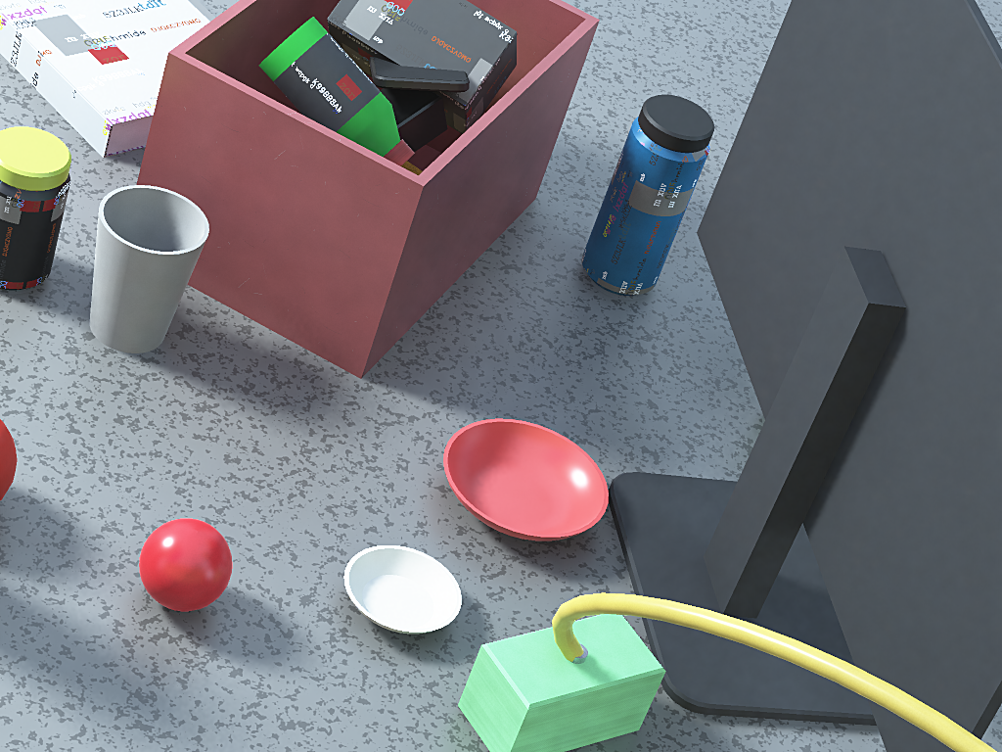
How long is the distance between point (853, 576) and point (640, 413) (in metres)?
0.318

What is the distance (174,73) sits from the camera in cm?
178.0

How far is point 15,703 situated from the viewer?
4.996ft

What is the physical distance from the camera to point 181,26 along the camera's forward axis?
2.061 meters

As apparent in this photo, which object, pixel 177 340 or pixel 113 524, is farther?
pixel 177 340

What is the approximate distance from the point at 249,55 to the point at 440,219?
20.0 centimetres

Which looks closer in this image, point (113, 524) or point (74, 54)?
point (113, 524)

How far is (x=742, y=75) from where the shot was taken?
2311 millimetres

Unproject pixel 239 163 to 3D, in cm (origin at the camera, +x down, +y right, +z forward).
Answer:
(-14.5, -17.9, 179.3)

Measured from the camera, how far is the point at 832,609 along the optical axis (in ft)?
5.828

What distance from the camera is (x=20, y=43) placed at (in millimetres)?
1996

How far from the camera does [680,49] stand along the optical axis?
2.316 m

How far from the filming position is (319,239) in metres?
1.796

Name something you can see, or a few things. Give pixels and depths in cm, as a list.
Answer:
- bowl [402,589]: 168.1 cm
- box [432,45]: 189.2 cm

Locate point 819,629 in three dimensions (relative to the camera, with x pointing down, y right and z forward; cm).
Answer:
(16.9, 21.3, 175.7)

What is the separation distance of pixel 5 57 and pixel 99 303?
0.330m

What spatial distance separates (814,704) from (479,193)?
450 mm

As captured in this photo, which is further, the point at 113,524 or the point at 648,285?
the point at 648,285
